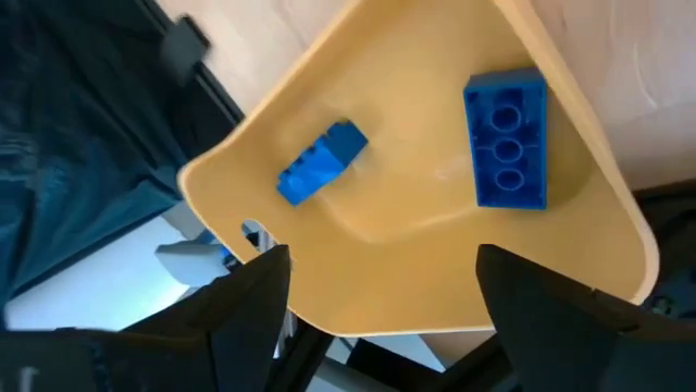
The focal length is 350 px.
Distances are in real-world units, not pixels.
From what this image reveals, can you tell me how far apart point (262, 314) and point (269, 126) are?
0.576 ft

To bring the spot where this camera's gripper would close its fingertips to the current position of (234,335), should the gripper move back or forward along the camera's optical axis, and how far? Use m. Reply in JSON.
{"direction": "back", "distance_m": 0.042}

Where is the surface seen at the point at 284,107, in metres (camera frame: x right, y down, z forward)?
(-0.041, -0.057, 0.219)

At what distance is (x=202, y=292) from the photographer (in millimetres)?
72

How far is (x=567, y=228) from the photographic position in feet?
0.507

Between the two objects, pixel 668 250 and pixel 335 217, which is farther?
pixel 335 217

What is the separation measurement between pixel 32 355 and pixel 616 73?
0.601 feet

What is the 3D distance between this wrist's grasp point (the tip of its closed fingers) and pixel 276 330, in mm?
38

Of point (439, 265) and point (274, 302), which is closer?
point (274, 302)

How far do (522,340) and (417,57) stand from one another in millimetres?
136

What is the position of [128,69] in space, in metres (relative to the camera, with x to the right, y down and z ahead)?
(-0.193, -0.113, 0.304)

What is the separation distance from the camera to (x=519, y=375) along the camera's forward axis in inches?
3.32

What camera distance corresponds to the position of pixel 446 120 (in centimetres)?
18.4

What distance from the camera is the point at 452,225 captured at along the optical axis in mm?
217

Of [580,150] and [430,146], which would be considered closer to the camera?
[580,150]

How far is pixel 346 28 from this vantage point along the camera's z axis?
0.480 ft

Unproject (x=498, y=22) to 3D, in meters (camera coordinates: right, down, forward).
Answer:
(0.062, -0.073, 0.146)

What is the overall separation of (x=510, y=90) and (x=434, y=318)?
0.112m

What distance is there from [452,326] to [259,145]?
16.1 centimetres

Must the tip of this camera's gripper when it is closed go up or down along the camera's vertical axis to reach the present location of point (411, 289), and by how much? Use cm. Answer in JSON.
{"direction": "down", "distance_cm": 3.5}

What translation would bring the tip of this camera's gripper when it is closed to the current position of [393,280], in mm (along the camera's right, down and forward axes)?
(17, 34, 117)

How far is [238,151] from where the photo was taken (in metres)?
0.221

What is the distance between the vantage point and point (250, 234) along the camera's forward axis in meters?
0.232

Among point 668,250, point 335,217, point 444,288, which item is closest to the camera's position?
point 668,250

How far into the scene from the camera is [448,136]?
0.189 meters

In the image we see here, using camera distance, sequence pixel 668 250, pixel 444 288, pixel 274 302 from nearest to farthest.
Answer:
1. pixel 274 302
2. pixel 668 250
3. pixel 444 288

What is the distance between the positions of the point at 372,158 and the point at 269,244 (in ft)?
0.298
